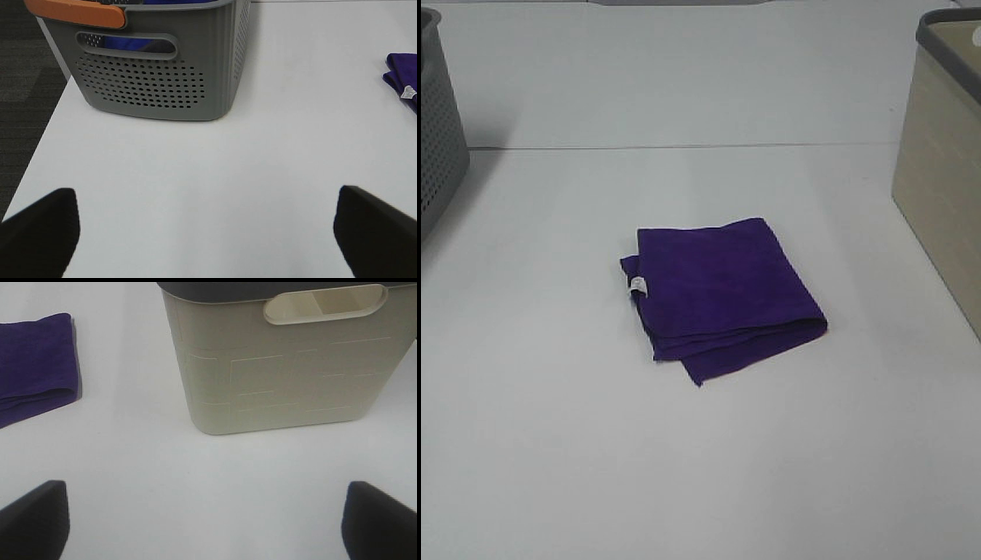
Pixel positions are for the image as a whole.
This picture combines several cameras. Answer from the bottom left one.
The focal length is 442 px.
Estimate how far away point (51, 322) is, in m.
0.511
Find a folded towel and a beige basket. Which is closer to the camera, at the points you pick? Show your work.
Folded towel: at (21, 366), depth ≈ 46.4 cm
Beige basket: at (286, 382), depth ≈ 34.4 cm
Compare the depths: 34.4 < 46.4
Answer: beige basket
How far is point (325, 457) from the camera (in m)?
0.400
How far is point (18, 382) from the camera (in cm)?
44.9
